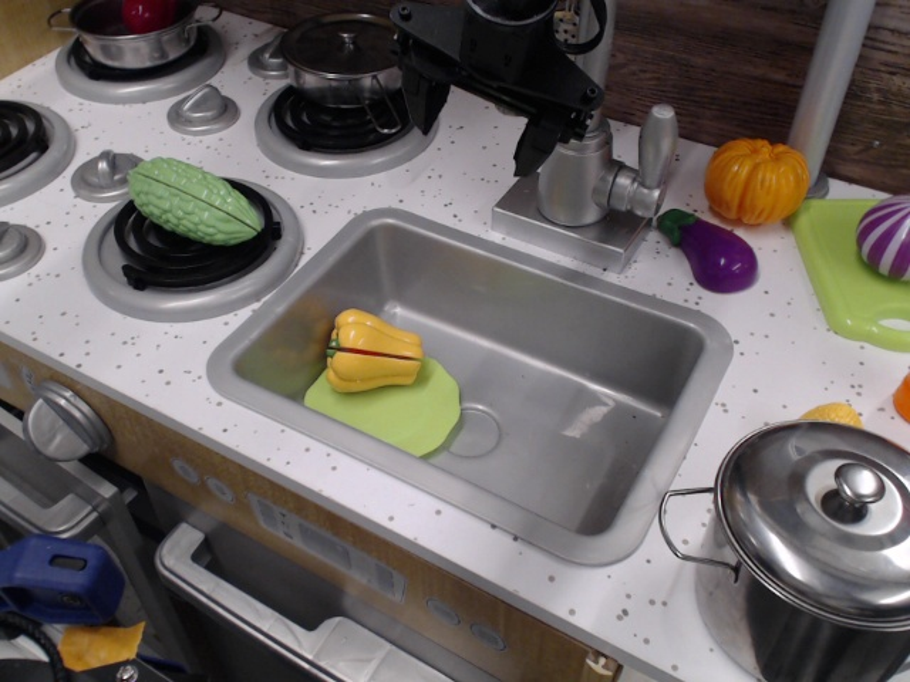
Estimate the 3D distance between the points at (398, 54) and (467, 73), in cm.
4.0
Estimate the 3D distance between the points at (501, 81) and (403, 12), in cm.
5.6
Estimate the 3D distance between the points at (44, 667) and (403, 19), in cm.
29.5
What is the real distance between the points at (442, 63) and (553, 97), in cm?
5.8
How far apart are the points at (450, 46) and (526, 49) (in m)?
0.04
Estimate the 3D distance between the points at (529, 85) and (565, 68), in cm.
1.9
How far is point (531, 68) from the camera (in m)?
0.39
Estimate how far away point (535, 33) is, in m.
0.35
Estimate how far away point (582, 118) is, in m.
0.40
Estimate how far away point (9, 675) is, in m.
0.26
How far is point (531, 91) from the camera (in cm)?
38.8
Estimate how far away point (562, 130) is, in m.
0.41
